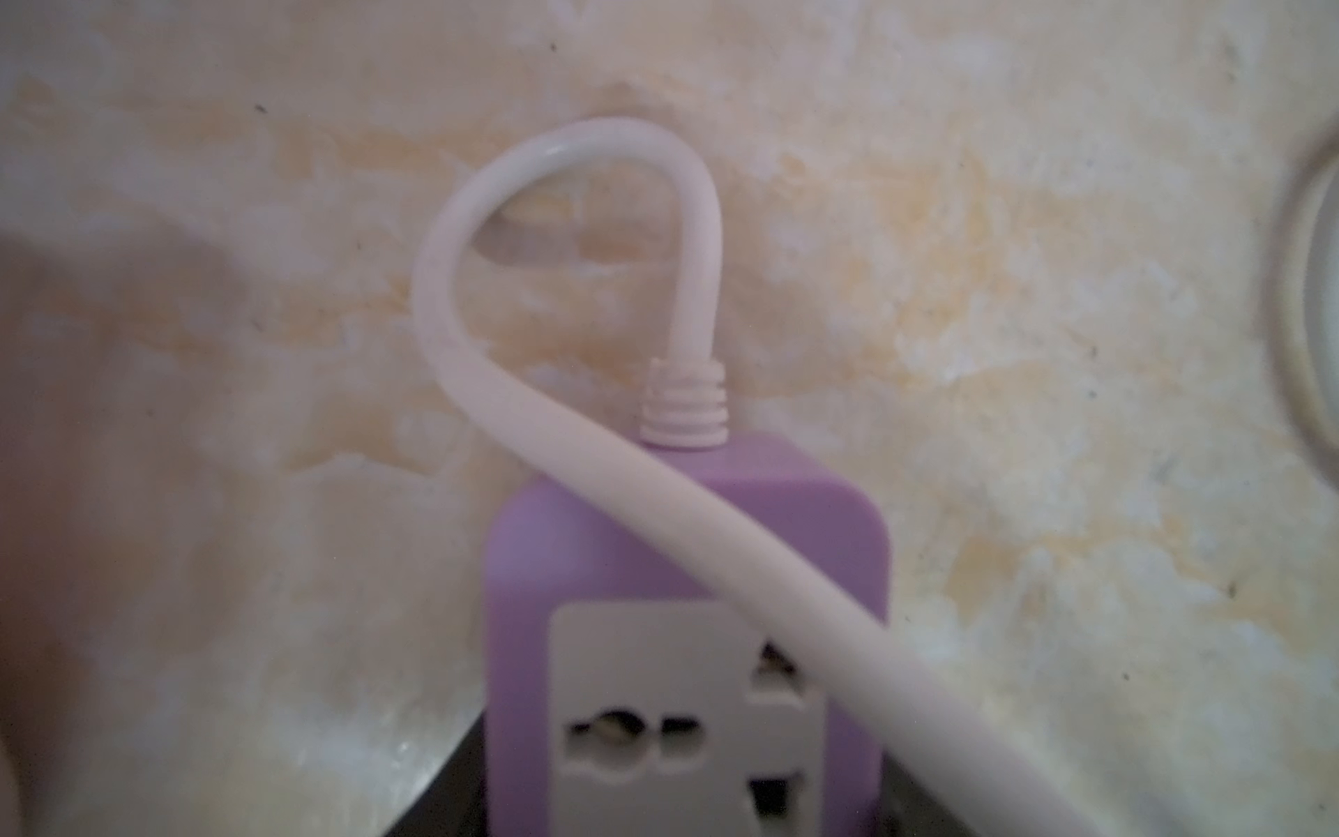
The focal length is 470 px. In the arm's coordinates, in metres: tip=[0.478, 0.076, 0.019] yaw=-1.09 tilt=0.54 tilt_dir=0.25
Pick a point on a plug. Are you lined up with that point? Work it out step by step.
Plug: pixel (597, 649)
Going straight down, the gripper lands at: (677, 679)
Gap right in the picture: about -0.015 m
Gap up in the picture: about 0.021 m
Picture right, in the arm's axes = (cos(yaw), sin(yaw)) = (cos(-1.09), sin(-1.09)) = (0.462, -0.887)
Picture up, in the arm's axes = (-sin(yaw), cos(yaw)) = (0.887, 0.462)
Move = gap right * picture right + gap up * picture up = -0.015 * (0.462, -0.887) + 0.021 * (0.887, 0.462) = (0.012, 0.023) m
Target = tip + move = (0.478, 0.076) + (0.012, 0.023) = (0.490, 0.099) m
Distance to move = sqrt(0.012^2 + 0.023^2) = 0.026 m
Lined up (within 0.02 m)? 0.026 >= 0.02, so no
